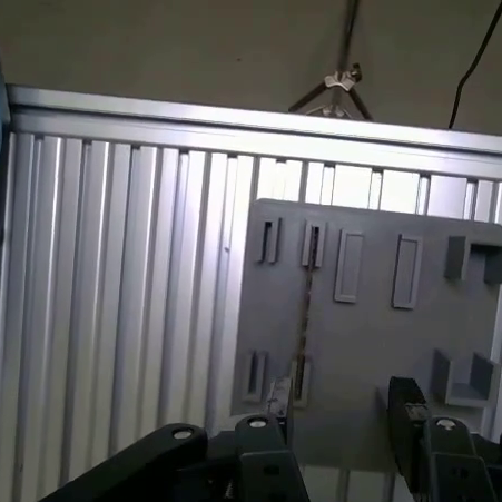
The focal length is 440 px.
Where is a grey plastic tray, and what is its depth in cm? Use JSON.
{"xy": [406, 289], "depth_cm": 35.1}
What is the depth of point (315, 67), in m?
1.090
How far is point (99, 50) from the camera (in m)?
1.088
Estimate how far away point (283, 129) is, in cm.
35.6
